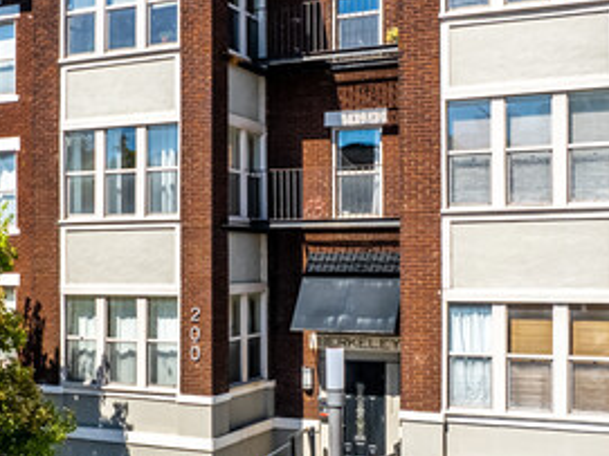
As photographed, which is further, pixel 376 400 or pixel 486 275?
pixel 376 400

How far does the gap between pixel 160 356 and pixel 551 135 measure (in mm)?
8045

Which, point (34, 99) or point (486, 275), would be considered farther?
point (34, 99)

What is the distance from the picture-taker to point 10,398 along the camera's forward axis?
14283mm

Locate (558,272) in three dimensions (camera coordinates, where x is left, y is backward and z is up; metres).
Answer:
(-3.97, -15.95, -0.71)

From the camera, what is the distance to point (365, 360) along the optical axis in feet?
65.0

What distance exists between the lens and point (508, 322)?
1625 centimetres

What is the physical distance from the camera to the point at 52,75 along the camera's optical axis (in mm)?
19437

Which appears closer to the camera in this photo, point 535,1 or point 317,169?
point 535,1

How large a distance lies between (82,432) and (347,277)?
5.91 meters

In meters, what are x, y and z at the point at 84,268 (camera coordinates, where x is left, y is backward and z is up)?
(4.32, -19.14, -0.79)

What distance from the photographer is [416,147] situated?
16.7 meters

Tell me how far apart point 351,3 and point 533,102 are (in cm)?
540

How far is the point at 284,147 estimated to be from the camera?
20290 millimetres

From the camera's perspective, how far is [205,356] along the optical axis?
58.8 ft

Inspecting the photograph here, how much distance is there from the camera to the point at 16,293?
72.5 ft

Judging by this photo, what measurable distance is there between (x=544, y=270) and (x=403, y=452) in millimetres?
3756

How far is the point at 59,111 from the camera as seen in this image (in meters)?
19.4

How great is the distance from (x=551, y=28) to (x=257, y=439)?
9.40 m

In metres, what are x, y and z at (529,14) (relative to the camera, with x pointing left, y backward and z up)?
(-3.54, -16.16, 3.38)

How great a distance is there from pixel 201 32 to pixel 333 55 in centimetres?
257
